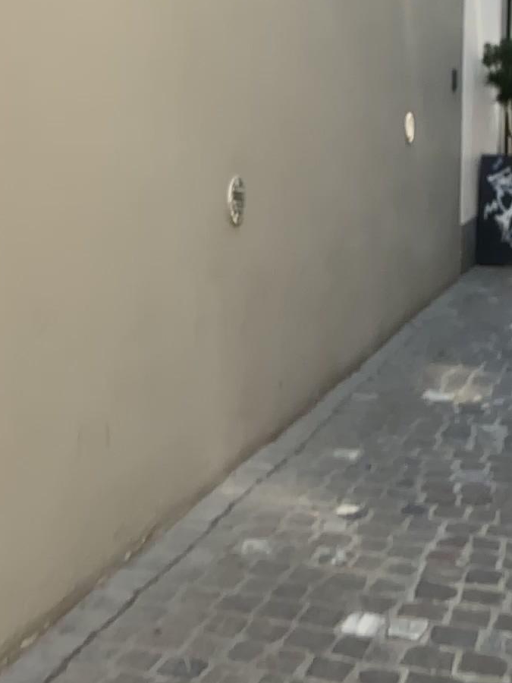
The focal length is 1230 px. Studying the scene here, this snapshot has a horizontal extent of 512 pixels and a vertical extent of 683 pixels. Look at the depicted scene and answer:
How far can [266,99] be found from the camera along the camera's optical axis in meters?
4.10

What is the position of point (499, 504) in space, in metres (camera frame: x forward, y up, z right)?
(3.58, -0.47, 0.71)

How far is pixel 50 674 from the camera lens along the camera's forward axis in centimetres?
263

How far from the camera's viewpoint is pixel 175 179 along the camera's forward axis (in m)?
3.38

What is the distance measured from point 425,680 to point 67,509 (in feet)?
2.98

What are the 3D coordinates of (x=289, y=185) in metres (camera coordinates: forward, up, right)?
(4.42, 0.56, 0.12)

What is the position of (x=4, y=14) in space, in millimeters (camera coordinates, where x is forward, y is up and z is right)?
(2537, 675, -520)

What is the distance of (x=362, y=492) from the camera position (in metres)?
3.70

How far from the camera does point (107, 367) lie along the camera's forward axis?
3.07 metres

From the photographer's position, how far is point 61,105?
2.79 m

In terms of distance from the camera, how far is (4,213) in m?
2.61

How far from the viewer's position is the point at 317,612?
290 cm

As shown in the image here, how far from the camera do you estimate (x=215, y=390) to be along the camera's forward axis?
148 inches
